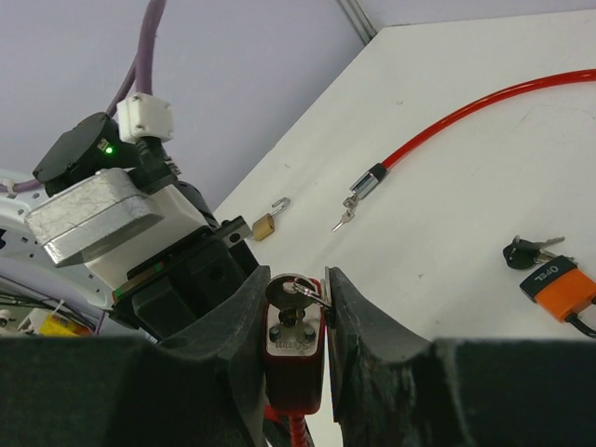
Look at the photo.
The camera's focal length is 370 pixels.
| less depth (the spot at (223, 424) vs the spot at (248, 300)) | The spot at (223, 424). |
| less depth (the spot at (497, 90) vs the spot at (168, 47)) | The spot at (497, 90). |
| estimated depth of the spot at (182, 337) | 0.076 meters. |
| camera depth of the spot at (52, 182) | 0.203 meters. |
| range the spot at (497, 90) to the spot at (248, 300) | 0.550 meters. |
